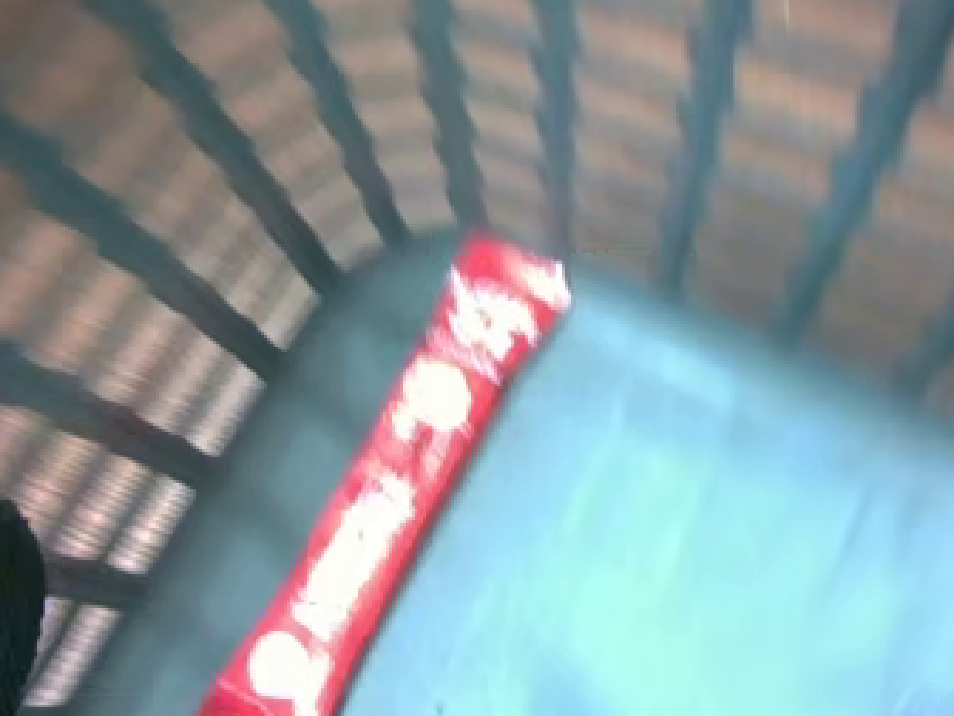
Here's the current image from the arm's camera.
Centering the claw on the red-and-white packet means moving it 6 cm left and 15 cm down.
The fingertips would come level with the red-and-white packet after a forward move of 9 cm.
